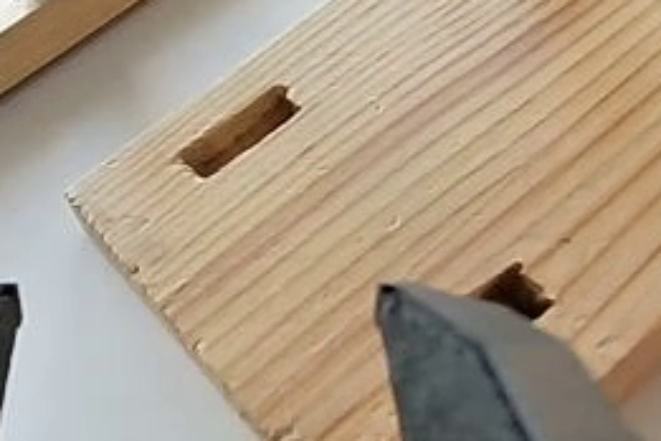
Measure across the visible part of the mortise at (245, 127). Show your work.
Real span ≈ 3.5 cm
Endpoints: (191, 166), (290, 96)
Span in the image = sqrt((290 - 191)^2 + (166 - 96)^2) = 121 px
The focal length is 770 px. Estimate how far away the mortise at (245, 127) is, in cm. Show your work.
Distance = focal length * real span / span in the image = 770 * 3.5 / 121 = 22.3 cm
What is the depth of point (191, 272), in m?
0.192
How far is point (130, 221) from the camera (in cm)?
20.7
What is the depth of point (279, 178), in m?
0.198
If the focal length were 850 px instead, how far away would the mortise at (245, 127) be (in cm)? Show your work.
Distance = focal length * real span / span in the image = 850 * 3.5 / 121 = 24.6 cm
